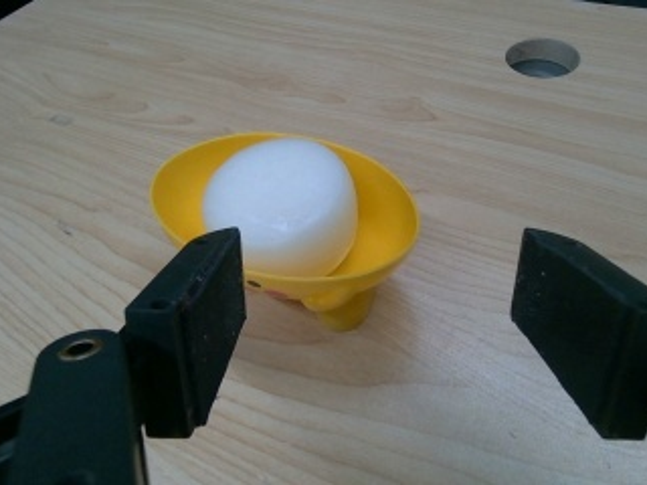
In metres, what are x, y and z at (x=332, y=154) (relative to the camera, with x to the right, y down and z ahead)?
(0.004, -0.038, 0.192)

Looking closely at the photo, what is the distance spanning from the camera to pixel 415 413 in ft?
0.592

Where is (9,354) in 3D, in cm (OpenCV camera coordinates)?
(-16.2, 5.8, 23.3)

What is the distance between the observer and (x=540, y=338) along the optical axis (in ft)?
0.293

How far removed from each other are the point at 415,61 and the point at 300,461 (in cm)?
28.2

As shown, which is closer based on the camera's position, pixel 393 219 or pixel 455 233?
pixel 393 219

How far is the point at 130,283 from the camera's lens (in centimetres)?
24.6

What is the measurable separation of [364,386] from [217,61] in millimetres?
301

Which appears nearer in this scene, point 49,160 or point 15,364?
point 15,364

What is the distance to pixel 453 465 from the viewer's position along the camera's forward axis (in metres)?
0.167

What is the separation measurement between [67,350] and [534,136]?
0.271m

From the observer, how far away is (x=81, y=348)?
6.8 cm

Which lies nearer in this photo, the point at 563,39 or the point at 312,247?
the point at 312,247

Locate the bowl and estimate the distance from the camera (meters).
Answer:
(381, 217), 0.194 meters

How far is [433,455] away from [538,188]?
153 mm

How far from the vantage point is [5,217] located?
29.9 centimetres

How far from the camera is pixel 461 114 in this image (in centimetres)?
28.6

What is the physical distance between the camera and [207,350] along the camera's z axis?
78 mm
